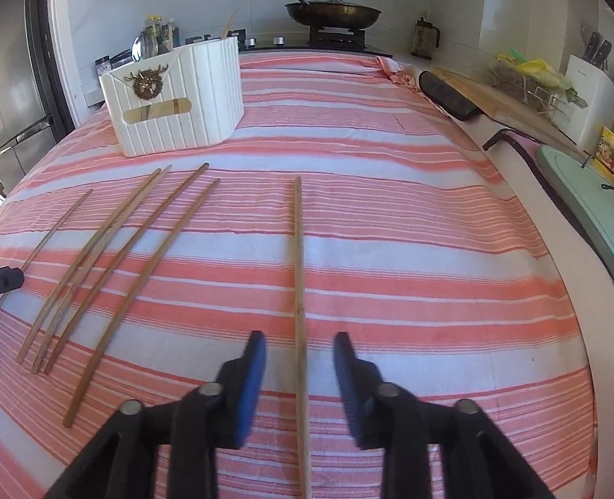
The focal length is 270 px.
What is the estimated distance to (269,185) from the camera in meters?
0.23

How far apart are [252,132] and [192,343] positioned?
0.26m

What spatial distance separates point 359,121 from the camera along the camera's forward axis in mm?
327

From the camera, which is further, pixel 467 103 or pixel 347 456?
pixel 467 103

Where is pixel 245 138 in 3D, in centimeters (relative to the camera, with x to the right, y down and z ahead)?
(-7.1, -13.2, 29.3)

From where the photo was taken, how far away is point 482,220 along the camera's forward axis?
204 millimetres

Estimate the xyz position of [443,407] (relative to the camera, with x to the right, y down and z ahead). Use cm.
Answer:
(4.4, 4.9, 6.6)

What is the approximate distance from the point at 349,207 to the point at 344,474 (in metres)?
0.18

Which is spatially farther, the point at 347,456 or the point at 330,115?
the point at 330,115

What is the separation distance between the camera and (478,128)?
28.6cm

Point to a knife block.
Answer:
(591, 96)

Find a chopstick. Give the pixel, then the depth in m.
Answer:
[301,315], 0.145 m

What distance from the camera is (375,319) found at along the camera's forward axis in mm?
147

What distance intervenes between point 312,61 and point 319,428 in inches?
27.35

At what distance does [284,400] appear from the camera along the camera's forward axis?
0.378 feet

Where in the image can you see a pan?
(331, 13)

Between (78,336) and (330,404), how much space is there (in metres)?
0.17

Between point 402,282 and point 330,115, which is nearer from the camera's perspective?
point 402,282

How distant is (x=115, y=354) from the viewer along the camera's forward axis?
0.12 metres

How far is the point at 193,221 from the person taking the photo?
199 millimetres
